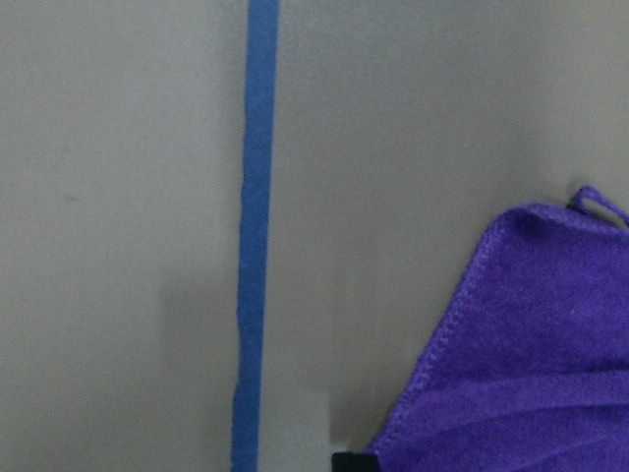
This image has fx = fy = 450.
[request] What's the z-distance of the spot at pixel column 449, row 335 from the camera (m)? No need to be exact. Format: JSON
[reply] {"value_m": 0.17}
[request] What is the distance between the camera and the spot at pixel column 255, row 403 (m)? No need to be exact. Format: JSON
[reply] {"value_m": 0.17}
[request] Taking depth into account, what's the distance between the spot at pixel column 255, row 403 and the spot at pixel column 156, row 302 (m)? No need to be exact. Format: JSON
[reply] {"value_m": 0.05}
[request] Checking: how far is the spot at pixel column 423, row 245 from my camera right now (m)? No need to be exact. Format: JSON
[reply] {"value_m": 0.16}
